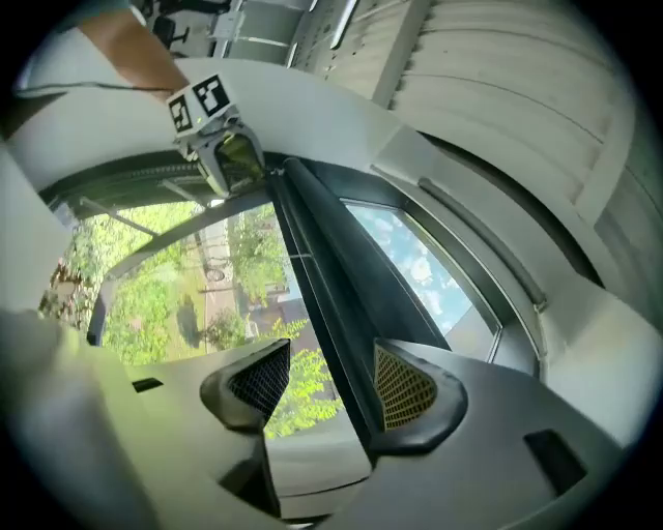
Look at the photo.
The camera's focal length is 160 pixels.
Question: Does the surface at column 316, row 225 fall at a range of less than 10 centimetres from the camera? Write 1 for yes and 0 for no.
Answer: 0

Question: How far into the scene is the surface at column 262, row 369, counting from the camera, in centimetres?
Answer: 7.4

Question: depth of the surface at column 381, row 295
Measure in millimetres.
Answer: 158

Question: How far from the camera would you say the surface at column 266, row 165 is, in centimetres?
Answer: 37.2

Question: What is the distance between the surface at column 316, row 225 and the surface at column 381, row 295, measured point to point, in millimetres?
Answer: 146

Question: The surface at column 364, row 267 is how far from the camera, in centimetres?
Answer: 18.0

